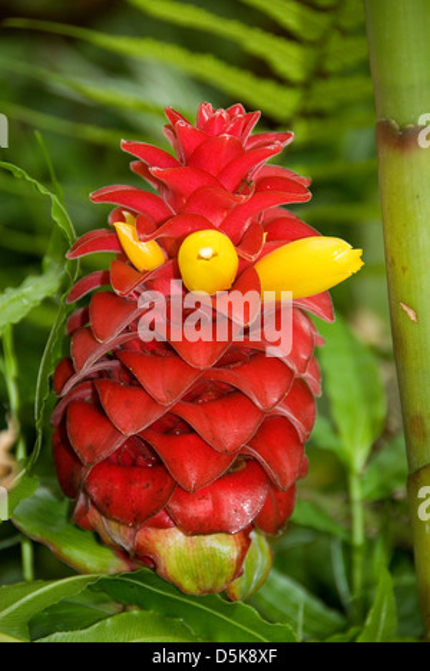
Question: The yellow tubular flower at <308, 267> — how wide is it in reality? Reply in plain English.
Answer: About 1.6 cm across.

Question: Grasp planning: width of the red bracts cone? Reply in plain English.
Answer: Roughly 7.3 cm.

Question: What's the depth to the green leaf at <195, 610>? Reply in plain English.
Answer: Its depth is about 38.3 cm.

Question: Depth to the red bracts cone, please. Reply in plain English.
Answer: Maybe 35.9 cm.

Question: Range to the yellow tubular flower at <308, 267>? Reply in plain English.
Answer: Around 34.7 cm.

